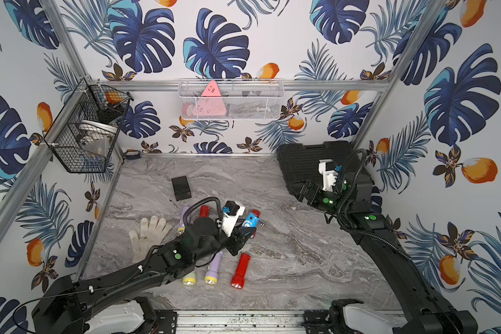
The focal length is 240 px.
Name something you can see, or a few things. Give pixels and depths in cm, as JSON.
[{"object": "red flashlight front row", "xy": [238, 281], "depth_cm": 81.3}, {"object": "small black box", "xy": [180, 185], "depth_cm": 107.4}, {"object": "black tape roll", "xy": [130, 154], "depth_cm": 124.7}, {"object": "aluminium base rail", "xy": [212, 326], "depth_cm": 77.2}]
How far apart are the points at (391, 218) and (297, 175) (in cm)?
40.1
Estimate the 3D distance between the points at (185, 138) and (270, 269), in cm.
73.2
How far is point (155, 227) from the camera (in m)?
0.979
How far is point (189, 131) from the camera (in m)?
1.176
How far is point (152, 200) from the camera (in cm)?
107.4
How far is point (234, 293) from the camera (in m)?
0.828
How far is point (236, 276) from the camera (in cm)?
83.7
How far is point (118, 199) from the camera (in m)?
1.082
